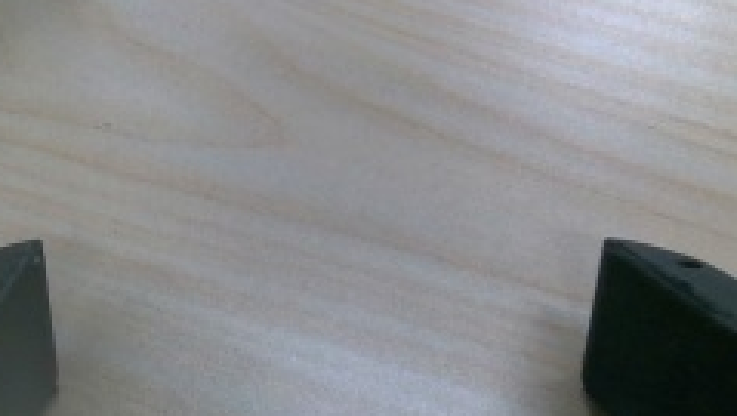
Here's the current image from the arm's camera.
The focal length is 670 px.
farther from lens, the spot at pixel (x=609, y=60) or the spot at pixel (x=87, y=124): the spot at pixel (x=609, y=60)
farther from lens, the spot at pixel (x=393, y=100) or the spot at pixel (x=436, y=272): the spot at pixel (x=393, y=100)
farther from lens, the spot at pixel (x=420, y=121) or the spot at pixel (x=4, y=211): the spot at pixel (x=420, y=121)
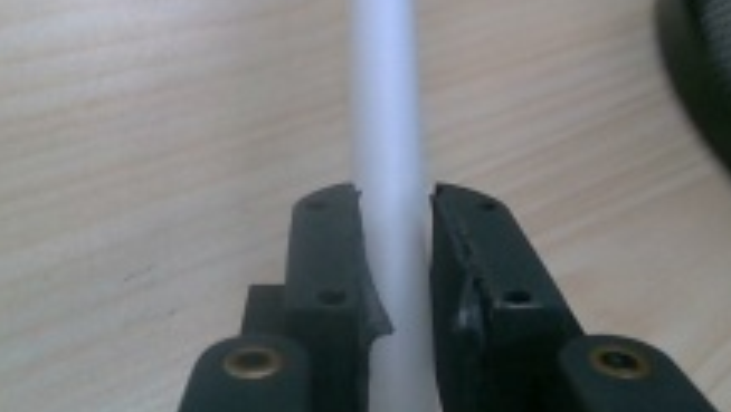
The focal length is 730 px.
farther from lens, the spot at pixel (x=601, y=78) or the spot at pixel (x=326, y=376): the spot at pixel (x=601, y=78)
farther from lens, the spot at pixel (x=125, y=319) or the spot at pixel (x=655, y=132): the spot at pixel (x=655, y=132)
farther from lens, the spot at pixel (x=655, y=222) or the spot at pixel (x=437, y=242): the spot at pixel (x=655, y=222)
